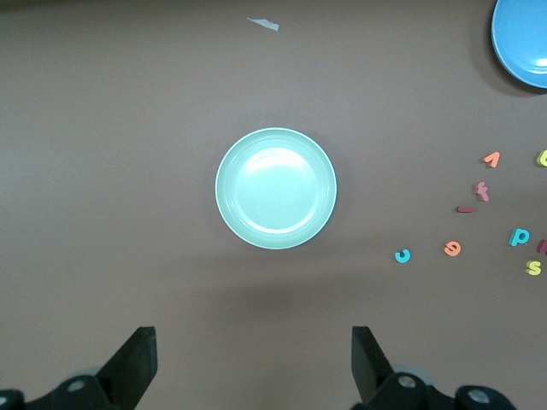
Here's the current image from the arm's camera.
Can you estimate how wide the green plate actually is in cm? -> 19.6 cm
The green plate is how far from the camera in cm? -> 55.3 cm
